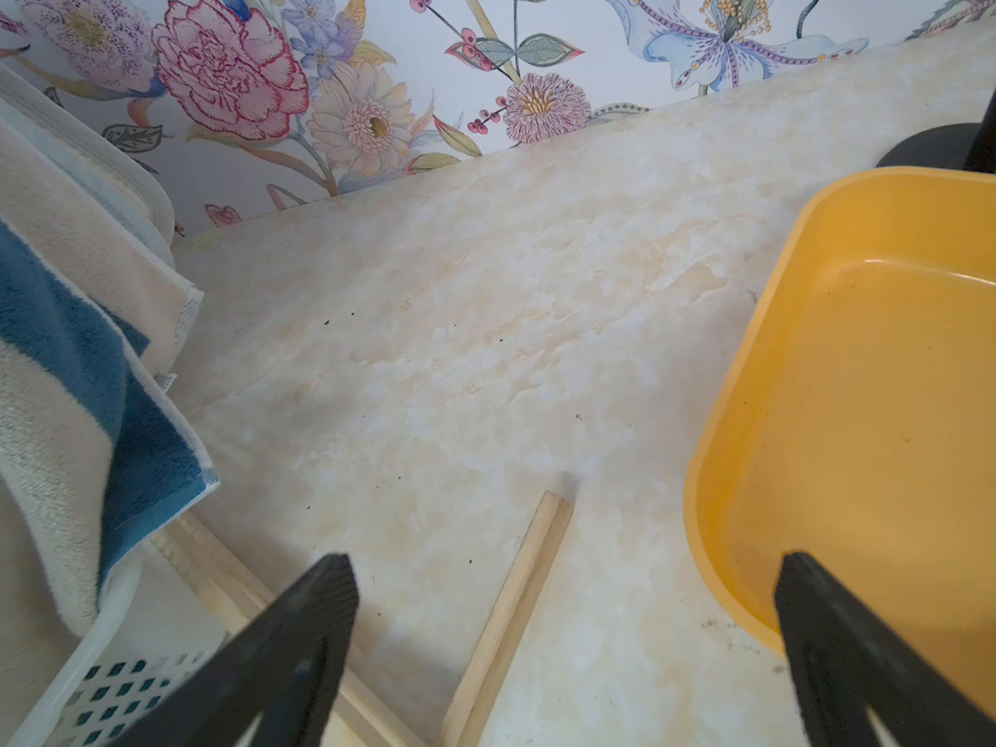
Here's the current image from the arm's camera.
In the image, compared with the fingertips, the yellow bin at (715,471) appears higher.
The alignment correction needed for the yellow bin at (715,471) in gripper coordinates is 72 millimetres to the right and 74 millimetres down.
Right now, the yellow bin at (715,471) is 152 millimetres from the gripper tips.
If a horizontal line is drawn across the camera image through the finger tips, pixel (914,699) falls below it.
